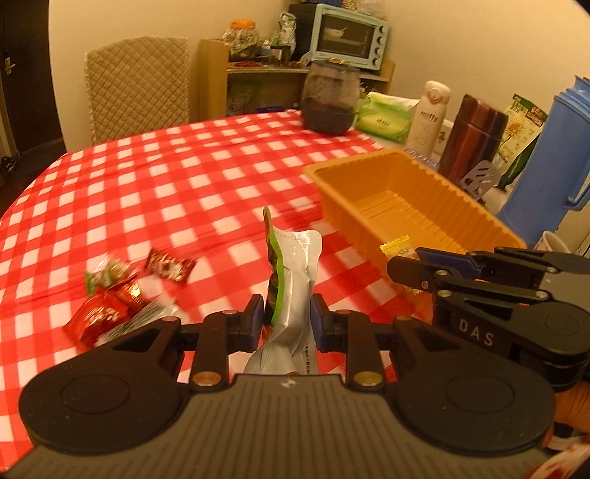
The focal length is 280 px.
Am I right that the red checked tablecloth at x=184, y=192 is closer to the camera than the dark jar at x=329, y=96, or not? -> yes
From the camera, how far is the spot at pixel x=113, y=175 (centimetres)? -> 37.6 cm
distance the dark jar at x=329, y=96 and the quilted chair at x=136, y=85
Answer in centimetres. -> 80.1 cm
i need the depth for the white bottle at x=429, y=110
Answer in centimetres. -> 48.5 cm
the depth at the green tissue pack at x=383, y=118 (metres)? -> 0.608 m
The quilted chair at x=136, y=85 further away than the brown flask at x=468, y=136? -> yes
